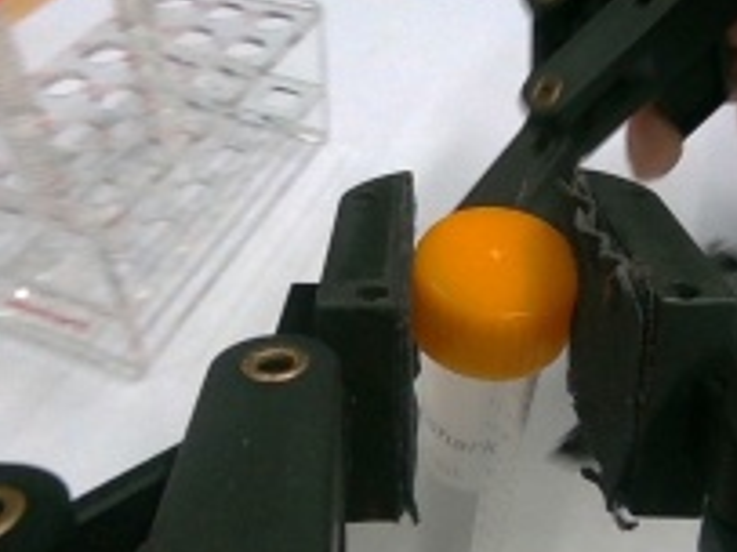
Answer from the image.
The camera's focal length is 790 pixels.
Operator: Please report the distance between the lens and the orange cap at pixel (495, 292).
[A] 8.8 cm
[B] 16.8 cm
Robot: [A] 8.8 cm
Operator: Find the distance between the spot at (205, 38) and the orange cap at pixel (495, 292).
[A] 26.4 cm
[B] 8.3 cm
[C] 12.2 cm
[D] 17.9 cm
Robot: [A] 26.4 cm
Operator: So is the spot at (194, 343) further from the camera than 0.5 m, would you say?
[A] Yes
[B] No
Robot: [B] No
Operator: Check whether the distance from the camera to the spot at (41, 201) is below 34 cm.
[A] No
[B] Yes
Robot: [B] Yes
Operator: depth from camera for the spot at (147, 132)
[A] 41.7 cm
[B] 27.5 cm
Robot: [B] 27.5 cm
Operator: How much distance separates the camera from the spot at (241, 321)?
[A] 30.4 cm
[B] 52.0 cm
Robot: [A] 30.4 cm
